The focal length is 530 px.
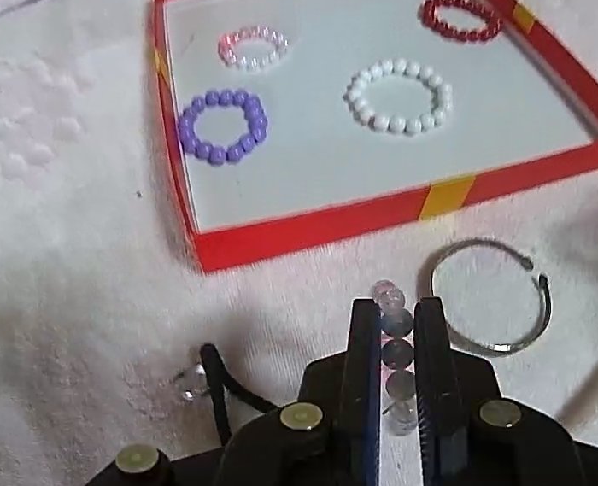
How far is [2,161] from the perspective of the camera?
299mm

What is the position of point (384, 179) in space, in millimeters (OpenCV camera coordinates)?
(46, -34, 278)

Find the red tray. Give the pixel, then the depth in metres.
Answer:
[569, 72], 0.313 metres

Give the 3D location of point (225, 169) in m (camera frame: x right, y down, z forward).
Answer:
(-0.041, -0.039, 0.286)

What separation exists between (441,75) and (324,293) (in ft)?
0.58

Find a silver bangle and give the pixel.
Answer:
(492, 307)

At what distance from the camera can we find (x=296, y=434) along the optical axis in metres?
0.07

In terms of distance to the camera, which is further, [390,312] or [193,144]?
[193,144]

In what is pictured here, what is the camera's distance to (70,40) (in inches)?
14.69

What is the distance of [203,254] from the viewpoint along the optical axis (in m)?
0.24

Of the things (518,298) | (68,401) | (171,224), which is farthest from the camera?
(171,224)

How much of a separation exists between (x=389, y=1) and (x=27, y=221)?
0.31 metres

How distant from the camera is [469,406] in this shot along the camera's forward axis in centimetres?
7.7

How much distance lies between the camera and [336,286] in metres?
0.25

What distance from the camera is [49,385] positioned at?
21.9 cm

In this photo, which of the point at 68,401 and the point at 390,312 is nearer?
the point at 390,312

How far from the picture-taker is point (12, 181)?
289 mm

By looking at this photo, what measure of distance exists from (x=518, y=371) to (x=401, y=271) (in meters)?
0.07
